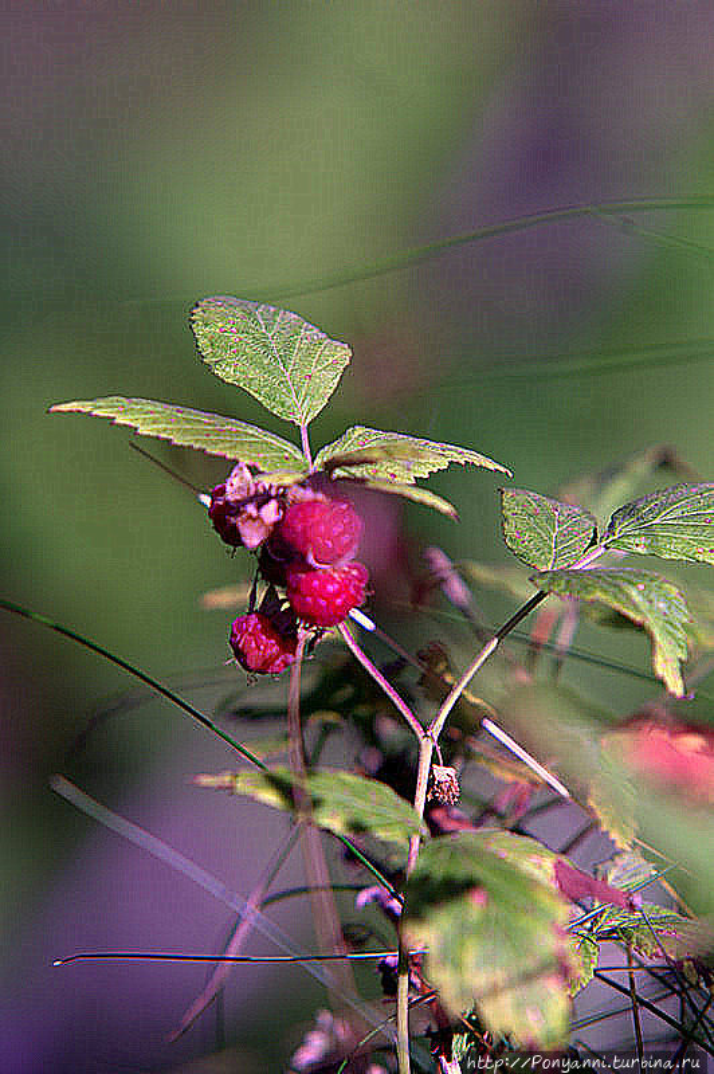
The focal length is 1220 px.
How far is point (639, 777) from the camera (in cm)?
25.3
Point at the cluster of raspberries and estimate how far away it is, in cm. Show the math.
Location: (289, 563)
Endpoints: (265, 477), (291, 662)
Span in the image = √((291 − 265)² + (662 − 477)²) = 187 px
Real span ≈ 3.1 cm
Depth = focal length × real span / span in the image = 1220 × 3.1 / 187 = 20.2 cm
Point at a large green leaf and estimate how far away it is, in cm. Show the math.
Location: (195, 431)
Endpoints: (50, 407), (302, 458)
Span in the image = √((302 − 50)² + (458 − 407)²) = 257 px
Real span ≈ 4.5 cm
Depth = focal length × real span / span in the image = 1220 × 4.5 / 257 = 21.4 cm
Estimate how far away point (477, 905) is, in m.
0.171
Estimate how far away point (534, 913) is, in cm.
17.1
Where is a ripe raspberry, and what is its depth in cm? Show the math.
Location: (320, 530)
Endpoints: (275, 530), (361, 532)
Span in the image = √((361 − 275)² + (532 − 530)²) = 86 px
Real span ≈ 1.4 cm
Depth = focal length × real span / span in the image = 1220 × 1.4 / 86 = 19.9 cm
